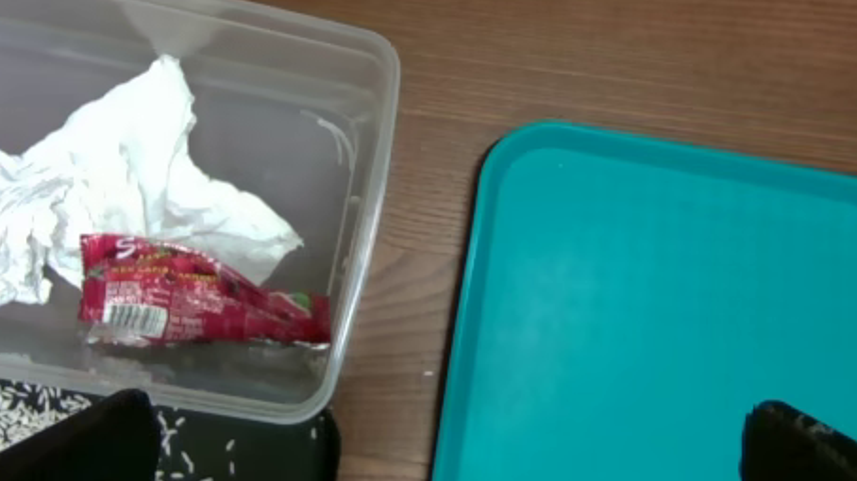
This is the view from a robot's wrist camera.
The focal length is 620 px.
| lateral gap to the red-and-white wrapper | left: 15.5 centimeters |
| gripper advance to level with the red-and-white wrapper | 20.2 centimeters |
